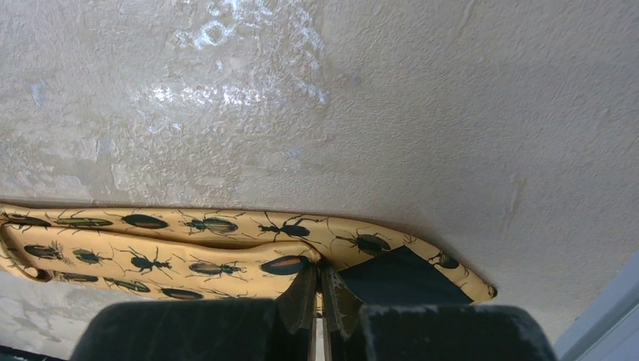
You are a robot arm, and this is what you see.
Operator: distance from pixel (464,98) to pixel (351,153) in meters?
Robot: around 0.038m
Operator: Range to pixel (480,140) in meters?
Robot: around 0.096m
Operator: At what distance from the camera does pixel (351,153) appear in meters?
Robot: around 0.108m
Operator: How far back from the lens is pixel (323,54) in meters?
Robot: around 0.089m
Operator: I'd like to know the distance between pixel (438,168) and pixel (303,155). I need it in meters.
Robot: around 0.045m
Operator: Does the camera see pixel (464,98) at a greater distance than pixel (303,155)?
Robot: no
